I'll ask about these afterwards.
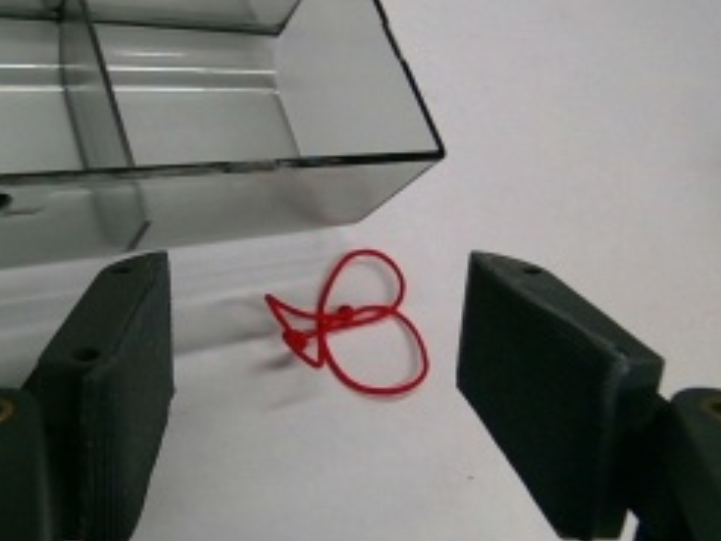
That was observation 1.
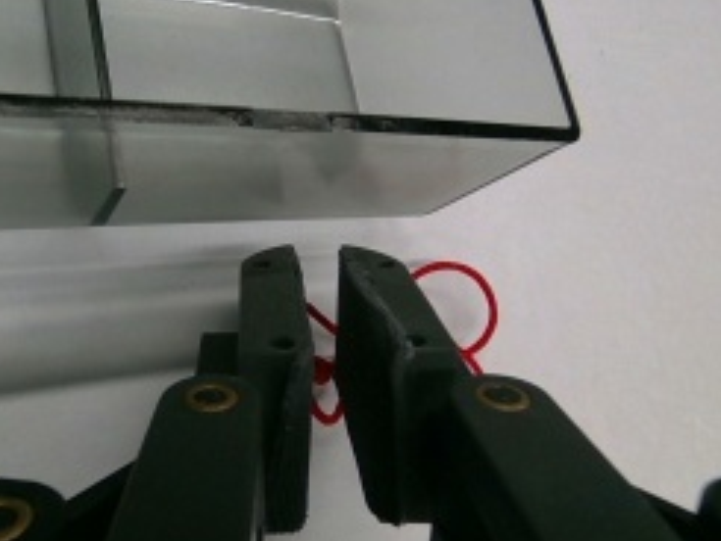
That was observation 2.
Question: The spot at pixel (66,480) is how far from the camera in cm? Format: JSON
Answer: {"answer_cm": 8.5}

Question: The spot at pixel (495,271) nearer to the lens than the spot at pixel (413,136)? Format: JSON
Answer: {"answer": false}

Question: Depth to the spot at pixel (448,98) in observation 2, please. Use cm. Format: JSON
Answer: {"answer_cm": 11.3}

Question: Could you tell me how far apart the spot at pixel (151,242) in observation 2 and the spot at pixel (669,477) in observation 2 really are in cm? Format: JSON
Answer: {"answer_cm": 13.1}

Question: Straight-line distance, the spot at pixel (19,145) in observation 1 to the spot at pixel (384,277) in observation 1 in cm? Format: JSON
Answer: {"answer_cm": 9.7}

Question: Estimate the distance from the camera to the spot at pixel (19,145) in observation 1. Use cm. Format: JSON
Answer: {"answer_cm": 13.3}

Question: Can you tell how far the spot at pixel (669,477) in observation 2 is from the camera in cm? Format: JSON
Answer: {"answer_cm": 15.7}

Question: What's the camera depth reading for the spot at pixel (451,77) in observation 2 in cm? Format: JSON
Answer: {"answer_cm": 11.3}

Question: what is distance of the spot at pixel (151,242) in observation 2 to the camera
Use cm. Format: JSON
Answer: {"answer_cm": 10.3}

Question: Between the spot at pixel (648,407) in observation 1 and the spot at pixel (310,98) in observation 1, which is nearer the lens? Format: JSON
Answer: {"answer": "spot at pixel (648,407) in observation 1"}

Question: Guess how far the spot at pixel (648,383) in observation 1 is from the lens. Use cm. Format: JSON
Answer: {"answer_cm": 7.6}

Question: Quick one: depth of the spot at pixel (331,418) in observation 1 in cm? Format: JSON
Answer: {"answer_cm": 15.1}

